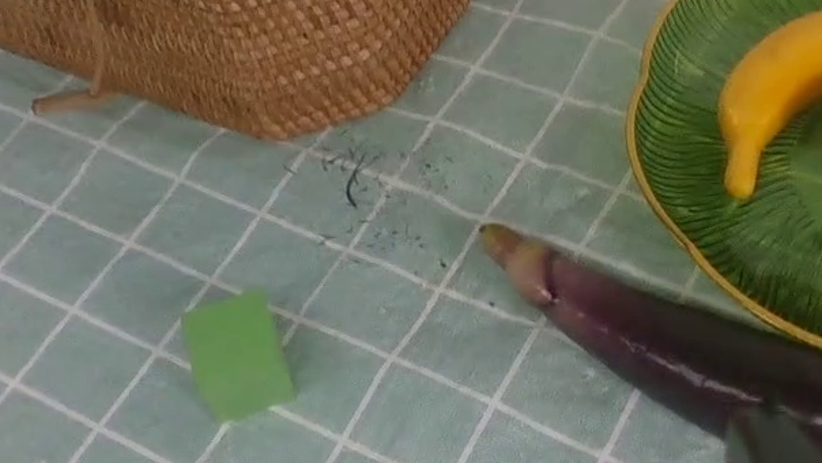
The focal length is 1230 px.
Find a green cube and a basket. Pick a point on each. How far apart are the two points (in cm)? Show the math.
Green cube: at (245, 384), depth ≈ 49.4 cm
Basket: at (263, 21), depth ≈ 52.8 cm
Offset across the image ≈ 15.1 cm
Depth offset = 52.8 − 49.4 = 3.4 cm
Straight-line distance = √(offset across the image² + depth offset²) = √(15.1² + 3.4²) = 15.5 cm
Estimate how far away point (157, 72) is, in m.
0.591
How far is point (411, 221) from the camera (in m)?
0.558
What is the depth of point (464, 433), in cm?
49.0
